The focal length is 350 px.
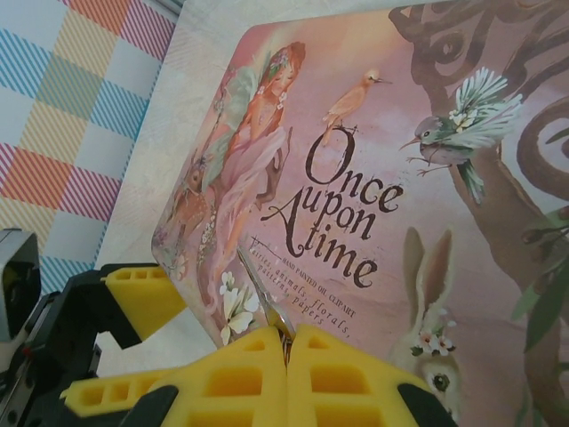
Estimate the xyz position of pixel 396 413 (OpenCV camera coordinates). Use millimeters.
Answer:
(19, 32, 55)

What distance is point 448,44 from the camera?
0.125m

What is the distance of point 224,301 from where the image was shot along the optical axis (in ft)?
0.595

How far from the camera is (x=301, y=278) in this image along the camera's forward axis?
0.483 feet

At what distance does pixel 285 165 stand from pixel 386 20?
78mm

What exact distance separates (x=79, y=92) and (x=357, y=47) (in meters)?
0.643

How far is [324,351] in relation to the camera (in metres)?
0.075

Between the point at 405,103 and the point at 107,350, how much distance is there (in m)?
0.515

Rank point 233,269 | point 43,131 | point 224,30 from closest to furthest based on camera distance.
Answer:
point 233,269 → point 224,30 → point 43,131

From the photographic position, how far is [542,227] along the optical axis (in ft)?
0.297

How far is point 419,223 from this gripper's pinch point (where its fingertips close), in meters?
0.059

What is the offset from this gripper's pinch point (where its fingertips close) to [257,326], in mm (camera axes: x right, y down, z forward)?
(-12, 16, 66)

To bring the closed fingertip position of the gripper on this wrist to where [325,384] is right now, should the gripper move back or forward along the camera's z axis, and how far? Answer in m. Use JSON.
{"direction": "back", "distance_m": 0.022}

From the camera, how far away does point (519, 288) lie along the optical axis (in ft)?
0.297

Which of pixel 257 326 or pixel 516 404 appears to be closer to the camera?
pixel 516 404

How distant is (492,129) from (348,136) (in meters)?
0.056

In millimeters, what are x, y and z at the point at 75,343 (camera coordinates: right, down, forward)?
(-123, 78, 208)

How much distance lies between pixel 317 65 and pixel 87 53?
24.85 inches

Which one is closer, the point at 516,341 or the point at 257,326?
the point at 516,341

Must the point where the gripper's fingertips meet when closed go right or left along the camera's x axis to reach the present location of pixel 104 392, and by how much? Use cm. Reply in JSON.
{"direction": "left", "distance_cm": 8.3}

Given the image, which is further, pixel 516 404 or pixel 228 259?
pixel 228 259

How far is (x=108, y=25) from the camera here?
651 mm

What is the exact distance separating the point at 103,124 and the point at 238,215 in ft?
1.961

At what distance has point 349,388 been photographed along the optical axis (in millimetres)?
72

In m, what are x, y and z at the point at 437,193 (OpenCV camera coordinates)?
(0.051, -0.007, 0.113)

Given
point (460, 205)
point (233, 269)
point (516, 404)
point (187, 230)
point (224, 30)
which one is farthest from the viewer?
point (224, 30)

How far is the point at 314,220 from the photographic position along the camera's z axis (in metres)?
0.151
